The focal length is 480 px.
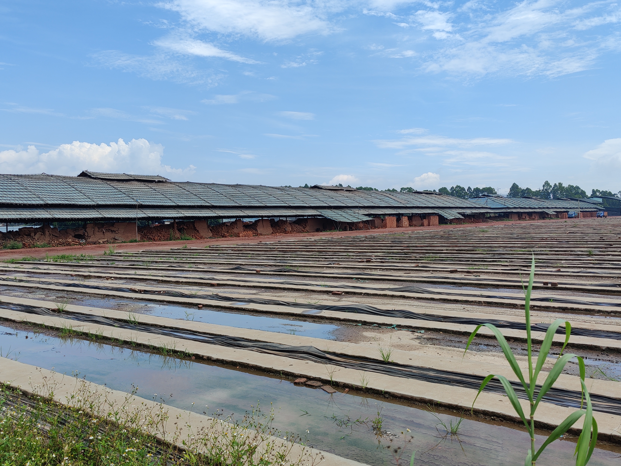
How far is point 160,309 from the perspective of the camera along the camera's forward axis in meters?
8.28

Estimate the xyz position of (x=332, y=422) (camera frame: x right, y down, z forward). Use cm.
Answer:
(17, 148, 378)

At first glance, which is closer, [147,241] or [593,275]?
[593,275]

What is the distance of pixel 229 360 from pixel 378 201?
43018mm

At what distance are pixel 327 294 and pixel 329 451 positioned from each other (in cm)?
607

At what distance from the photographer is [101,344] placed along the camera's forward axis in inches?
246

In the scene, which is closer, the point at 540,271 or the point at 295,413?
the point at 295,413

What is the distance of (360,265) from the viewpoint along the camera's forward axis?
13583 millimetres

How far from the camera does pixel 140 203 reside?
2994 centimetres

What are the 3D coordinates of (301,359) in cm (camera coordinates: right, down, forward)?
(-10, 138, 527)

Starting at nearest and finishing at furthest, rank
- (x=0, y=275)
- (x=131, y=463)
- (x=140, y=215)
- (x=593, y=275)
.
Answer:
(x=131, y=463) < (x=593, y=275) < (x=0, y=275) < (x=140, y=215)

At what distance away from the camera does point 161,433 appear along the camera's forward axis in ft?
11.1

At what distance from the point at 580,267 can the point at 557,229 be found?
62.5ft

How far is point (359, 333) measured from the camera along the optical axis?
21.2 ft

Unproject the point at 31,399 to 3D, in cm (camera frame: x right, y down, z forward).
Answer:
(-243, 145, 409)

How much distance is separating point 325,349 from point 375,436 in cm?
199

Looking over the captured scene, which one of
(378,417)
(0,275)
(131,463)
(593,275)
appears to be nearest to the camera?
(131,463)

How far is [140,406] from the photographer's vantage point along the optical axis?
3937mm

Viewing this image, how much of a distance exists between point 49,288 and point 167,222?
1982 cm

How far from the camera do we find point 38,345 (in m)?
6.19

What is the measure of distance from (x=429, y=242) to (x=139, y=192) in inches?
792

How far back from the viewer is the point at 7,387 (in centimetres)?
432

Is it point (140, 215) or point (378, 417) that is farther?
point (140, 215)
